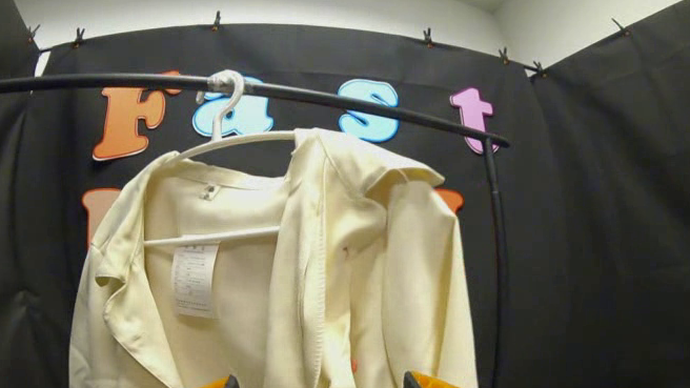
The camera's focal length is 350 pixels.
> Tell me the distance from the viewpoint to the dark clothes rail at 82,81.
Approximately 27.7 centimeters.
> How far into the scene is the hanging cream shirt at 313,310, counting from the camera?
Approximately 20.9 centimeters.
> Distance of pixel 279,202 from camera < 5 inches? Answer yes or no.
No.
